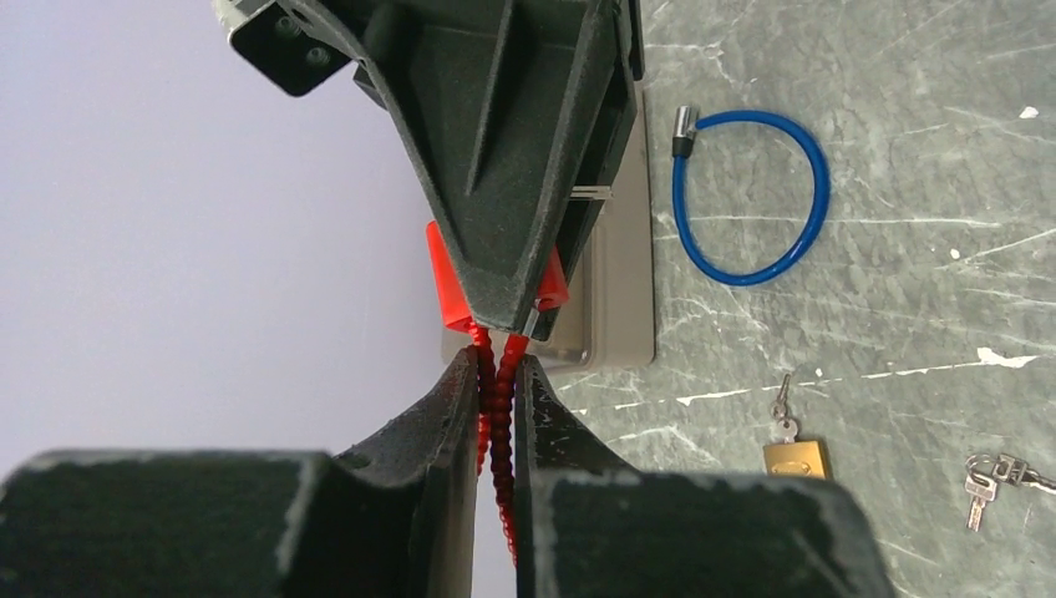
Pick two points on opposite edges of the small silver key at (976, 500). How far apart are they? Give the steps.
True span ≈ 4.0 cm
Endpoints: (969, 528), (984, 475)
Span in the image = √((984 − 969)² + (528 − 475)²) = 55 px
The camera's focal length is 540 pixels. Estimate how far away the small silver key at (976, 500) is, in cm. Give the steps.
Distance from the camera = focal length × true span / span in the image = 540 × 4.0 / 55 = 39.3 cm
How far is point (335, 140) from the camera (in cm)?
77.6
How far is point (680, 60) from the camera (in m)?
0.70
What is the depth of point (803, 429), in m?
0.49
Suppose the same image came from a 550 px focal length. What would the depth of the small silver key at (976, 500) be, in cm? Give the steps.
Distance from the camera = focal length × true span / span in the image = 550 × 4.0 / 55 = 40.0 cm
